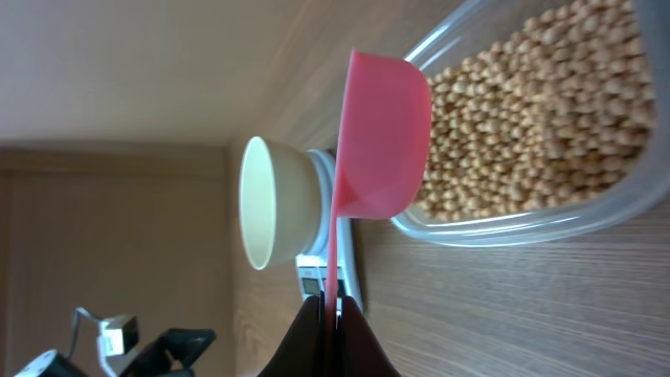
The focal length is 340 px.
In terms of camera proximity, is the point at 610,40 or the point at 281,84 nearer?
the point at 610,40

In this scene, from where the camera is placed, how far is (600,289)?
0.181 m

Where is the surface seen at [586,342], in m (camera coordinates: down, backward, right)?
(0.086, -0.187, 0.142)

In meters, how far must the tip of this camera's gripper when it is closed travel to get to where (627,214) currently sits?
0.108

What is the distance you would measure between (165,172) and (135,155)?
10.2 centimetres

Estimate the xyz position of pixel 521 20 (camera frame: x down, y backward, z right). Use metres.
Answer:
(-0.083, -0.168, 0.095)

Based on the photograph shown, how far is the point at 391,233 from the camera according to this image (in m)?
0.348

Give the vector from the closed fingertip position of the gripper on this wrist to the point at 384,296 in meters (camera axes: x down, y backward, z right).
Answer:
(0.080, -0.263, 0.056)

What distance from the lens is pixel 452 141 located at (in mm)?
206

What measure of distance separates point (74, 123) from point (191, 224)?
0.429 m

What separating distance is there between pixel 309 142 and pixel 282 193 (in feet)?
0.620

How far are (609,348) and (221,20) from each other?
0.643m

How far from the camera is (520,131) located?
17.6 cm

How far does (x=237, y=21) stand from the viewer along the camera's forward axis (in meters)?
0.586

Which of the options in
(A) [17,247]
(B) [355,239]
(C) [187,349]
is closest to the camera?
(B) [355,239]

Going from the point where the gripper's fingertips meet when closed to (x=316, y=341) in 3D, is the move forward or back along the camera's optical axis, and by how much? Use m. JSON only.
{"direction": "back", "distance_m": 0.027}

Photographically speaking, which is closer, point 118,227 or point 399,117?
point 399,117

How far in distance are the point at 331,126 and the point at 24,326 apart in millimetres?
1043

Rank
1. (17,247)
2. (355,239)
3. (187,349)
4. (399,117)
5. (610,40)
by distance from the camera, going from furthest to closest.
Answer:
(17,247) → (187,349) → (355,239) → (610,40) → (399,117)

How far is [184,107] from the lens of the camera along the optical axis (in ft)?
2.845

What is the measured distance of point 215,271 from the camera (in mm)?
1132

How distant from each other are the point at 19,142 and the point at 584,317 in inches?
50.59

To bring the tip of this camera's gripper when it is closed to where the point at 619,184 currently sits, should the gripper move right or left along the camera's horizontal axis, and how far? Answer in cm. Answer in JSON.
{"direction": "right", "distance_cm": 10.1}

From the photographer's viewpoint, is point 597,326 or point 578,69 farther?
point 597,326

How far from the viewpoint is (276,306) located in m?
0.693

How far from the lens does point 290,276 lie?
2.014ft

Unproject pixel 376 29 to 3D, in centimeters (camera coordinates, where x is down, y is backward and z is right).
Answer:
(-17.2, -36.8, 4.9)
